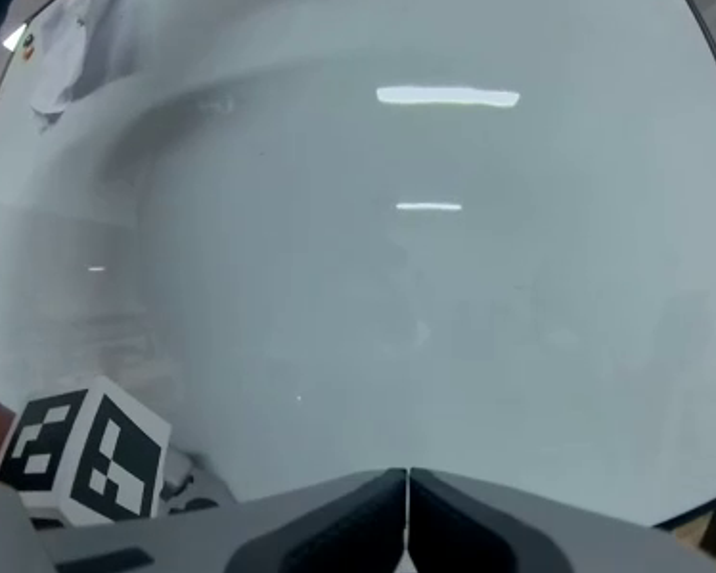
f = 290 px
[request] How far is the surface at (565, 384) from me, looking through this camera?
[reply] 166mm
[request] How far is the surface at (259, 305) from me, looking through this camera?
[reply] 200mm
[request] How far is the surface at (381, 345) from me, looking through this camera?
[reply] 186mm
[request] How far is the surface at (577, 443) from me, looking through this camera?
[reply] 160mm
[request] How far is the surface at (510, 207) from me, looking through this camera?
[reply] 179mm
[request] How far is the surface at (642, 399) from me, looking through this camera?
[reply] 153mm
